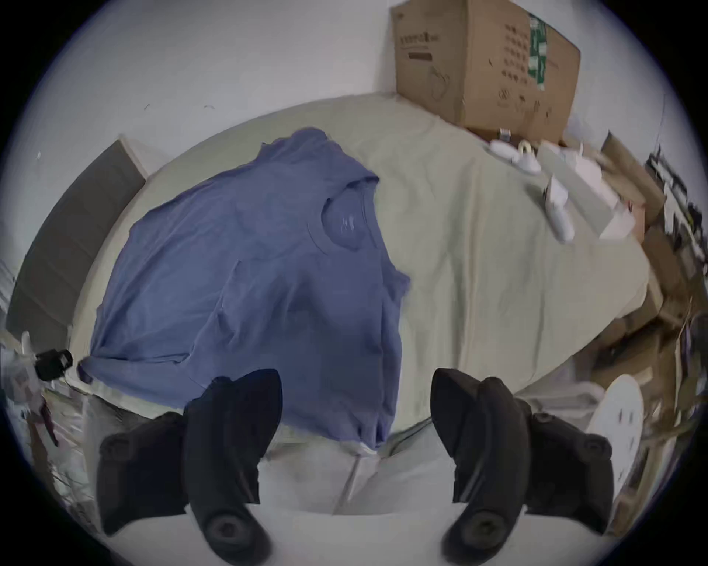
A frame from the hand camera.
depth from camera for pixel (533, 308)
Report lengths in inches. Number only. 7.1
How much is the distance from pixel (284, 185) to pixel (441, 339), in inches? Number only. 13.2
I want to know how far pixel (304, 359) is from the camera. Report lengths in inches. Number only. 7.1
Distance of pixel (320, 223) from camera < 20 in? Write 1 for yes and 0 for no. 1
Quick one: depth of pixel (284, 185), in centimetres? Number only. 32.7
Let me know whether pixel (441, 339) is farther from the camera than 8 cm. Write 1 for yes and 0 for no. 1
